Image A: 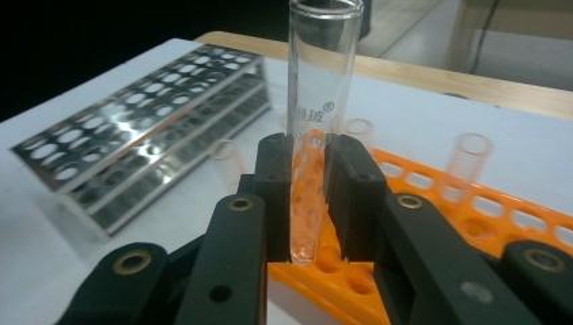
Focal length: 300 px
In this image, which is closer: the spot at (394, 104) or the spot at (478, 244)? spot at (478, 244)
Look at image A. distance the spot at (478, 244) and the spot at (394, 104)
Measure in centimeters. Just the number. 22.8
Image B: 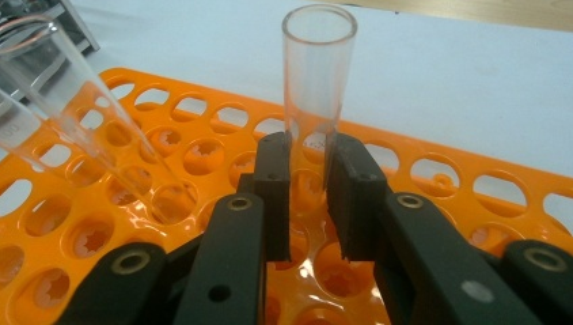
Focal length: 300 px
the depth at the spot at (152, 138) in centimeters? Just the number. 13.3
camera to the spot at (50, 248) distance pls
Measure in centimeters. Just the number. 10.5
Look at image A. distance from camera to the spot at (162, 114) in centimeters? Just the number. 27.8
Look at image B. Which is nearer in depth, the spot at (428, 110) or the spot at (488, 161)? spot at (488, 161)
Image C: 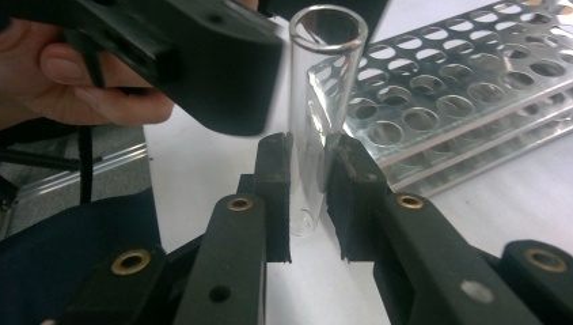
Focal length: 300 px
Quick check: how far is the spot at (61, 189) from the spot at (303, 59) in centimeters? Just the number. 141.0
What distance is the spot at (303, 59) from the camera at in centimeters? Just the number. 6.5
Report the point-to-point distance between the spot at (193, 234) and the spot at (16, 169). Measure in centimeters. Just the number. 148.2
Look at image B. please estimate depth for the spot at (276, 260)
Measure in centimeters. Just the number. 8.5
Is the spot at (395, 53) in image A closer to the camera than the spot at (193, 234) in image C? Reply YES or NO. NO
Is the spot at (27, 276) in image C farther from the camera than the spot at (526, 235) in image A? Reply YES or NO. YES
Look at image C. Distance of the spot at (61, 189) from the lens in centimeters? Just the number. 115.2
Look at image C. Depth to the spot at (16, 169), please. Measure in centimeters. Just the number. 124.1
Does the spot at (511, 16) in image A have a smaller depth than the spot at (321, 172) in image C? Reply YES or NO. NO
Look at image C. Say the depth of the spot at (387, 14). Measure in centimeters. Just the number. 41.1
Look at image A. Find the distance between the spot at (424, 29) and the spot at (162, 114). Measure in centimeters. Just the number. 237.5
